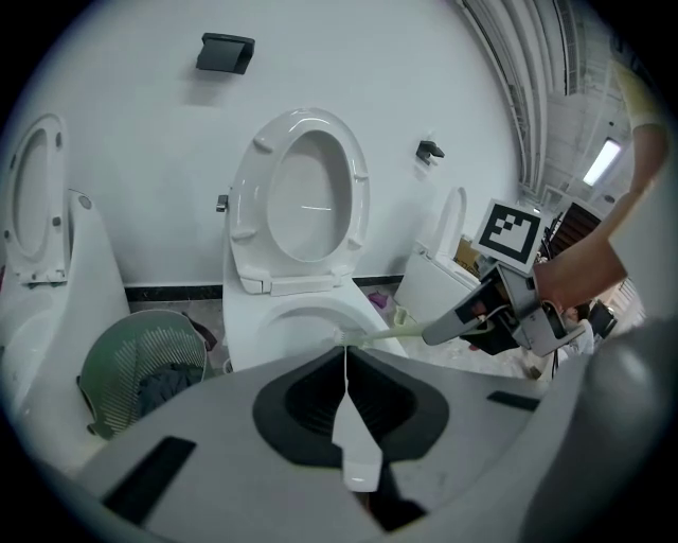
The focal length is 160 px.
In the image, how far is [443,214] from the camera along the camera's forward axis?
2.904ft

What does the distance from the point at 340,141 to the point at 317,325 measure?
0.525m

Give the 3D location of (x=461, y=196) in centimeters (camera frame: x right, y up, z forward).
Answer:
(89.6, 55.3, 97.4)

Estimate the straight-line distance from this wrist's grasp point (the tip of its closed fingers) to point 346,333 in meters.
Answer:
0.378

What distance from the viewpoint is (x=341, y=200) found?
41.5 centimetres

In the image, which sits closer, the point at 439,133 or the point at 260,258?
the point at 260,258

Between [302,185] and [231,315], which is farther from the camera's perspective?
[302,185]

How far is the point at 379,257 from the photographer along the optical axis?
1211 mm

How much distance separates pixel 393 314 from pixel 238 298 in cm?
92.1

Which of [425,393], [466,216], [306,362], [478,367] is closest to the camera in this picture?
[425,393]

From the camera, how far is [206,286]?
66.1 cm

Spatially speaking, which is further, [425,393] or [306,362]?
[306,362]

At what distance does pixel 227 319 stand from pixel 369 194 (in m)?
0.474

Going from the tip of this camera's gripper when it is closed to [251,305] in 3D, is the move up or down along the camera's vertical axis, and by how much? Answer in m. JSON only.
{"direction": "down", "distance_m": 0.026}

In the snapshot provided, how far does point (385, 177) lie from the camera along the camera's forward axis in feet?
2.774

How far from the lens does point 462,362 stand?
87.8cm

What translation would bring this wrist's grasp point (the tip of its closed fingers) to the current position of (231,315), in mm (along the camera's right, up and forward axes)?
(-233, -39, 172)

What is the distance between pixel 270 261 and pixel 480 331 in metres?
0.403

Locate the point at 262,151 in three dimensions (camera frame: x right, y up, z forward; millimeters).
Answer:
(-162, 243, 261)

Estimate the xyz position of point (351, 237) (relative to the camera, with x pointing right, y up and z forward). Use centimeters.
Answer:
(2.6, 9.4, 44.4)

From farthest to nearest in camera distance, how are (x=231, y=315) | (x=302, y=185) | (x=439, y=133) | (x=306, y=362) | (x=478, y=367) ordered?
(x=478, y=367), (x=439, y=133), (x=302, y=185), (x=231, y=315), (x=306, y=362)

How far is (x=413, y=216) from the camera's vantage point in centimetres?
112.5

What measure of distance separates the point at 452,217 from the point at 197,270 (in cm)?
160.5

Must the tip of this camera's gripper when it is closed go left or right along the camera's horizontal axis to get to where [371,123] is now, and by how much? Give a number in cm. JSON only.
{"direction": "right", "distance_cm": 13.8}

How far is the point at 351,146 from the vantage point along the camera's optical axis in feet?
1.178

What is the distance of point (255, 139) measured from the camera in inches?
9.53

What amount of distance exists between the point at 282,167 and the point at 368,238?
2.601 ft
